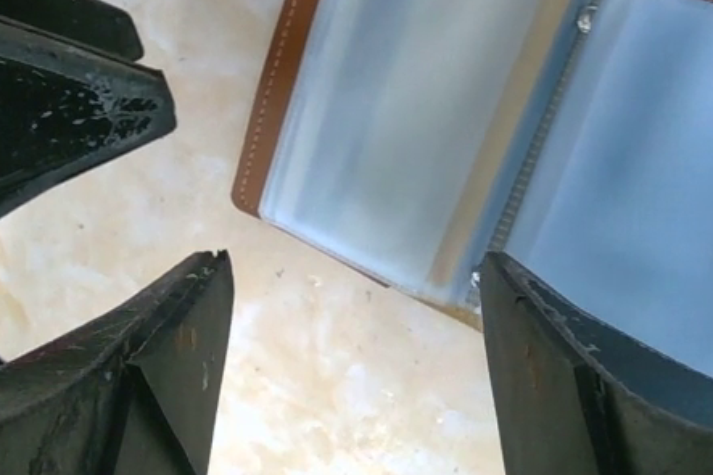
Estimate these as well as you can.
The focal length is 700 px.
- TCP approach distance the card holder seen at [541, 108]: 4.0 cm
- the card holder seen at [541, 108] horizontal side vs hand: right
